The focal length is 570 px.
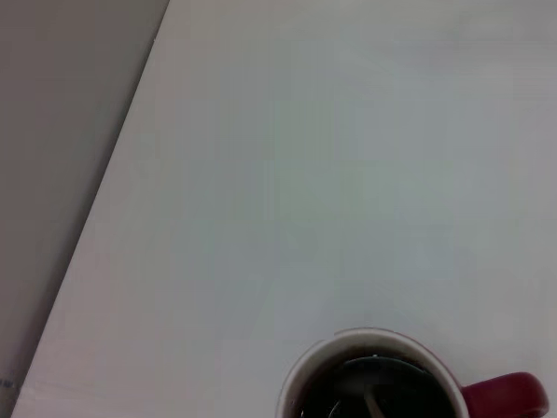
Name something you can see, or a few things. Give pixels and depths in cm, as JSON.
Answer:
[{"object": "grey metal spoon", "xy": [372, 406], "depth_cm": 29.0}, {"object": "cup", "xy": [498, 399], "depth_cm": 24.5}]

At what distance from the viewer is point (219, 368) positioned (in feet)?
1.137

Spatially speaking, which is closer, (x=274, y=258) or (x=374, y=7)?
(x=274, y=258)

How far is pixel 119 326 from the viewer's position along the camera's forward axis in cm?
37.5

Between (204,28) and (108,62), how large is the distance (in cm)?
9.2

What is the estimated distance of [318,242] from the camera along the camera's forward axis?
0.369m

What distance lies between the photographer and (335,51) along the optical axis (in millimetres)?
439

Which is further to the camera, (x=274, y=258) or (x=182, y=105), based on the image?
(x=182, y=105)

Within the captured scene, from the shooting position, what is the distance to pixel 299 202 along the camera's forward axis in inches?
15.20

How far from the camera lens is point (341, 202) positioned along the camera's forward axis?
14.92 inches

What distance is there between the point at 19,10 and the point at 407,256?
0.281m

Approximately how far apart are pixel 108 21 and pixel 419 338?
32.1cm

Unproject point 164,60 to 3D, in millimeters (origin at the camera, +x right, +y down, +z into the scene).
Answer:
(-96, -125, 478)

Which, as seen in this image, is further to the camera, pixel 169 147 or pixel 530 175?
pixel 169 147

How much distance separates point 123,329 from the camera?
1.224 feet

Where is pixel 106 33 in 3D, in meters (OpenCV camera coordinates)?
(-0.131, -0.134, 0.434)

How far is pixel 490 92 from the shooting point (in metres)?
0.392

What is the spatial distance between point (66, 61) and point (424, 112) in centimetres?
25.0
